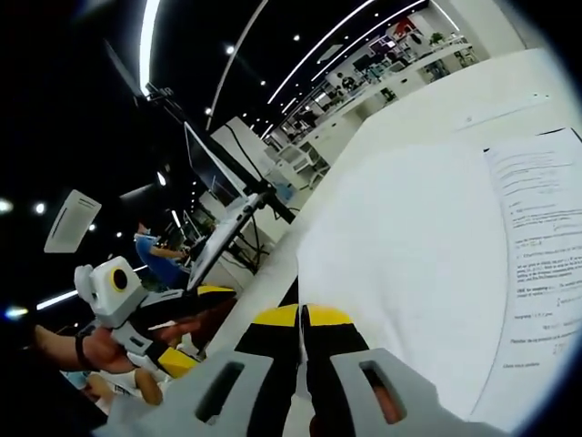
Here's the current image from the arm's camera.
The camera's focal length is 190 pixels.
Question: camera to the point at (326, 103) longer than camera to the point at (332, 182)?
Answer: Yes

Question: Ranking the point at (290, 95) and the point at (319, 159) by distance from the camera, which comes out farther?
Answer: The point at (290, 95)

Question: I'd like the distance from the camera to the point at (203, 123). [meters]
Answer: 3.58 m

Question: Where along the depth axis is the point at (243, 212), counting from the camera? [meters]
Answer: 0.39 m

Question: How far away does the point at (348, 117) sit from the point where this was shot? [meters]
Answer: 2.27 m

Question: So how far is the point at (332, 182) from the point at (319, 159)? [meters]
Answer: 2.72 m

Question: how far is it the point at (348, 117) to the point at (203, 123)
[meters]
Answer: 3.25 m

